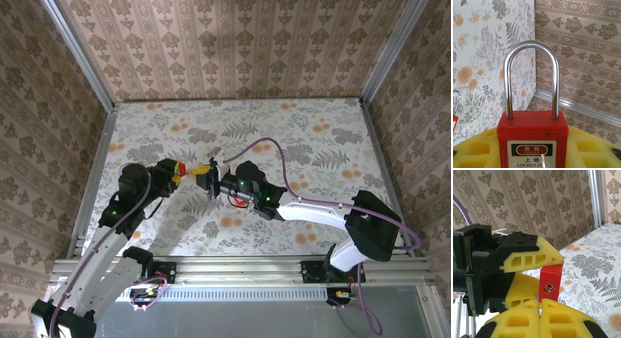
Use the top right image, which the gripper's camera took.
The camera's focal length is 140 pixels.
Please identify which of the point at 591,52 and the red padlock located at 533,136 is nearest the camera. The red padlock located at 533,136.
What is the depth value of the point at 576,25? ~55.9 centimetres.
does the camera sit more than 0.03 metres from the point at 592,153 Yes.
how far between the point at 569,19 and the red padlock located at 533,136 ~57.2 centimetres.
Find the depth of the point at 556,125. ~7.7 centimetres.
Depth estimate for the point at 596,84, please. ~76.4 centimetres.
